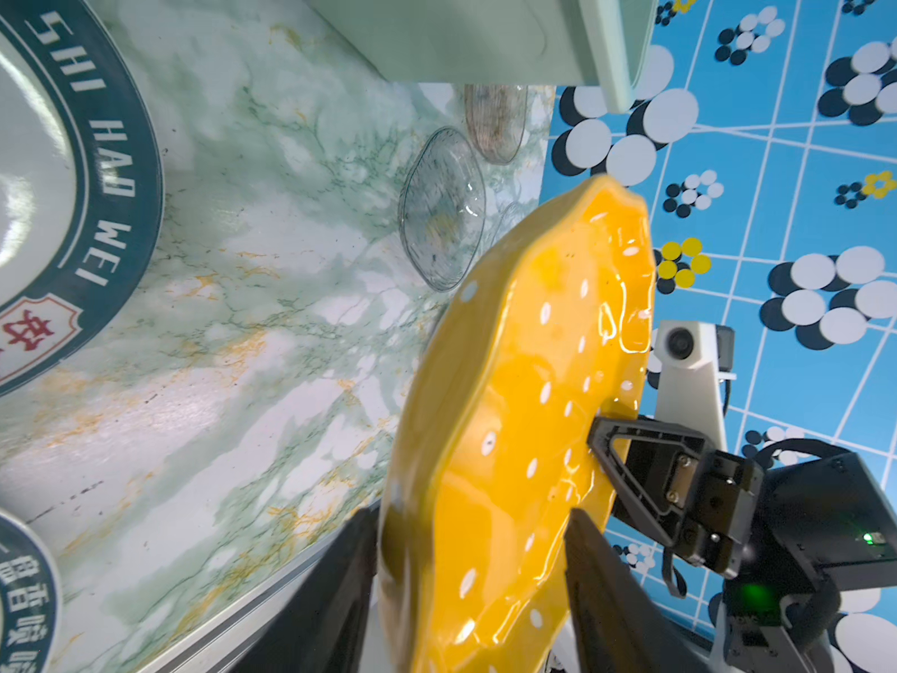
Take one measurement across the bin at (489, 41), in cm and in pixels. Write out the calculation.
True size ≈ 19.3 cm
Opposite edges: (364, 57), (646, 57)
Apparent size = 646 - 364 = 282 px
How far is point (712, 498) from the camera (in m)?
0.23
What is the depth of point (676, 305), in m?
0.62
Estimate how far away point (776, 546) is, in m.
0.26
